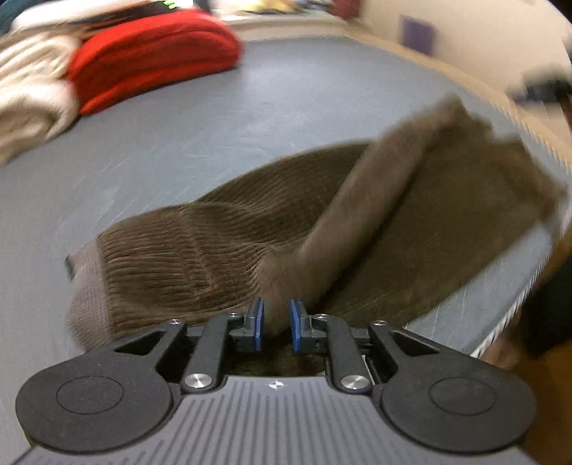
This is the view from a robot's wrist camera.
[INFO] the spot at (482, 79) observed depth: 93.6 cm
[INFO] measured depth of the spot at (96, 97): 59.7 cm
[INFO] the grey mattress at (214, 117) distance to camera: 51.1 cm
